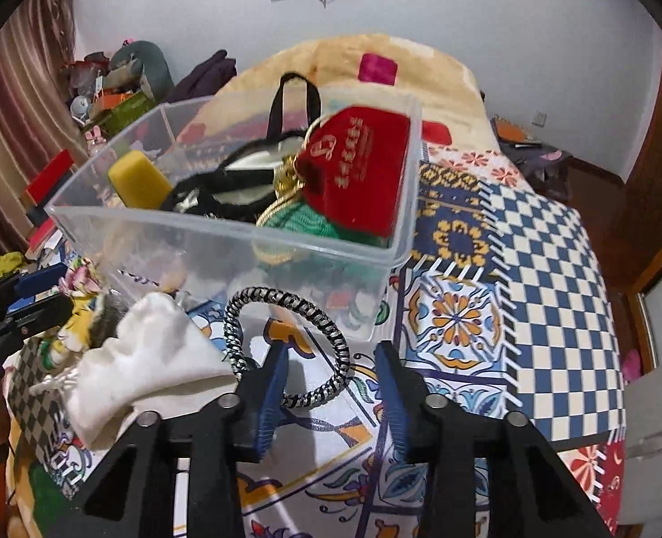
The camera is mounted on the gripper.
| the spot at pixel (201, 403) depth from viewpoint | 104 millimeters. |
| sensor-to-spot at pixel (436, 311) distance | 145 millimeters. |
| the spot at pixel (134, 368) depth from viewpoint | 96 millimeters. |
